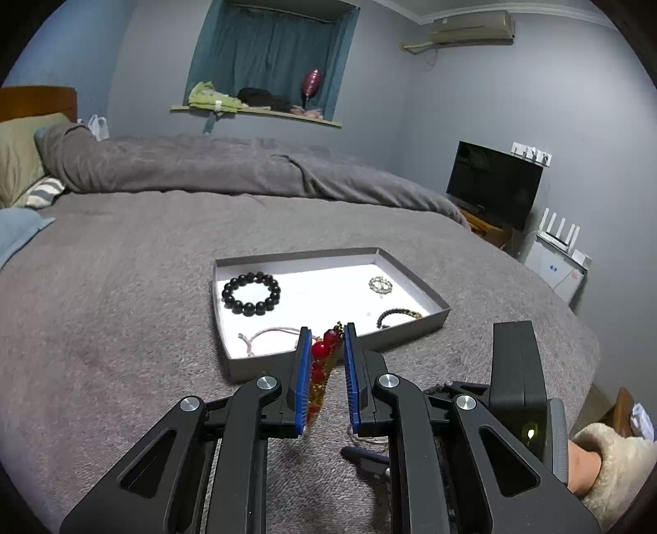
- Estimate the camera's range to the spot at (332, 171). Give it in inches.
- Approximately 33.7in
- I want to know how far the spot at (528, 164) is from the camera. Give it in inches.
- Approximately 42.4in
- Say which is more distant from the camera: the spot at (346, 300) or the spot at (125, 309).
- The spot at (346, 300)
